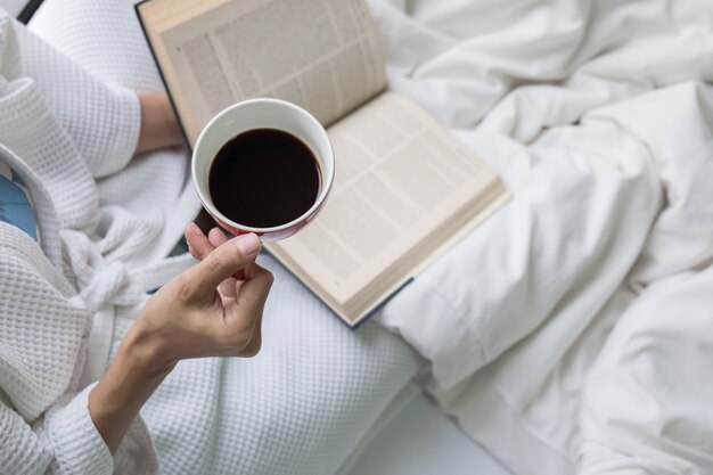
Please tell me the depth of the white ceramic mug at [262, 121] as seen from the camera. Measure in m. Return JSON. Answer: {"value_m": 0.654}
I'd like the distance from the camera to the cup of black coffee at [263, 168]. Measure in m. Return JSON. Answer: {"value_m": 0.653}
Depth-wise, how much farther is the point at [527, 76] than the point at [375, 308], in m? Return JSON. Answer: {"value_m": 0.151}
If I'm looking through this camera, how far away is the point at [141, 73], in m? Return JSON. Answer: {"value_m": 0.894}
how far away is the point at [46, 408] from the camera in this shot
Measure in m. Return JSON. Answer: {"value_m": 0.722}
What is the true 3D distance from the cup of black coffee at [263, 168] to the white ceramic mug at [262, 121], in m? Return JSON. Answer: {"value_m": 0.030}
